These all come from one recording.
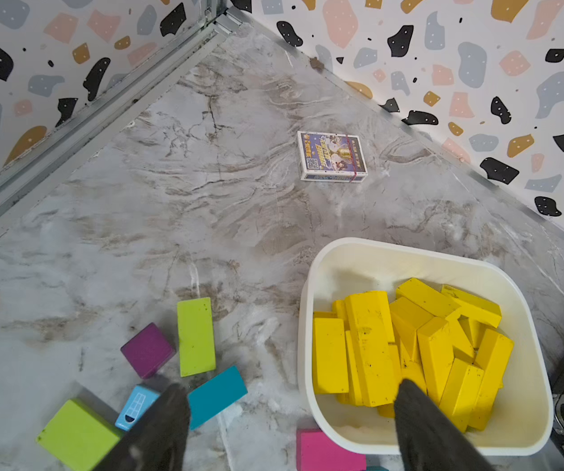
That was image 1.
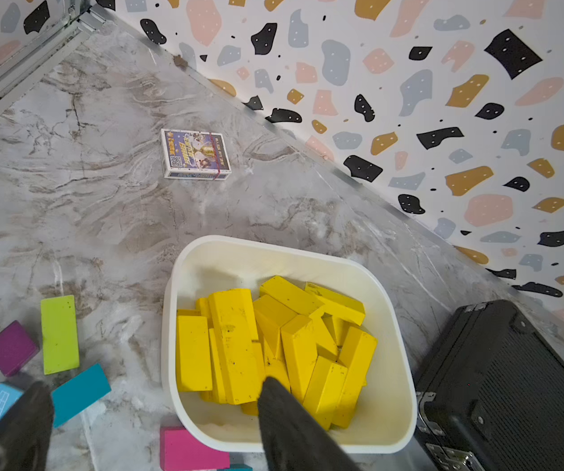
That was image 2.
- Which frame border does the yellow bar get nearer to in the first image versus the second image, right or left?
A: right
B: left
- A
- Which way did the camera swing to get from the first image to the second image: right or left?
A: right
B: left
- A
